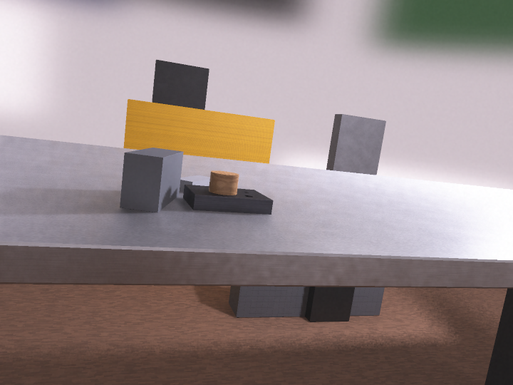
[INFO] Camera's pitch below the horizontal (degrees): 9°
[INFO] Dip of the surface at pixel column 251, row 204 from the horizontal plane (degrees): 90°
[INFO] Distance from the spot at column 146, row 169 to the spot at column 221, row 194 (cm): 10 centimeters
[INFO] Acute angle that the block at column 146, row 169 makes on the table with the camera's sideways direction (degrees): 89°
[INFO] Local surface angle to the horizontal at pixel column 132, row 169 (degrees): 90°
